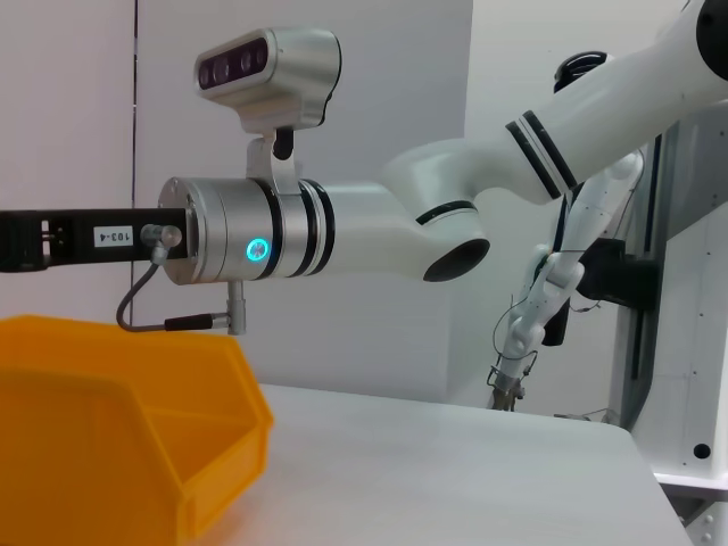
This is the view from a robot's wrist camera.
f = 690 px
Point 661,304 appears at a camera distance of 189.6 cm.
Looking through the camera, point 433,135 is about 78.7 cm away.
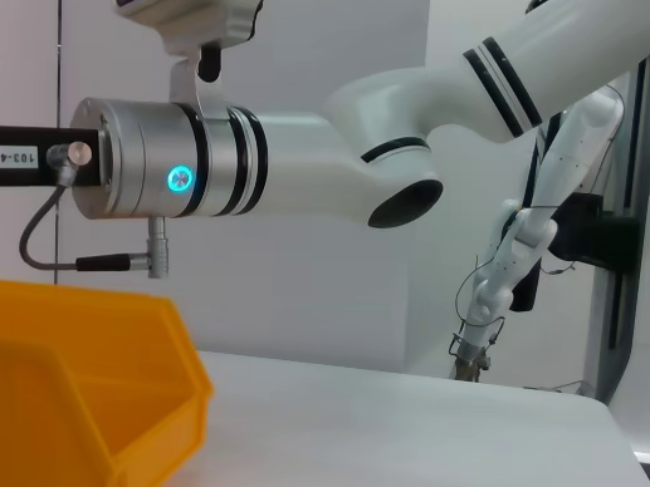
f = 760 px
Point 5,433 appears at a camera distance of 39.1 cm.
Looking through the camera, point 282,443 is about 57.9 cm away.
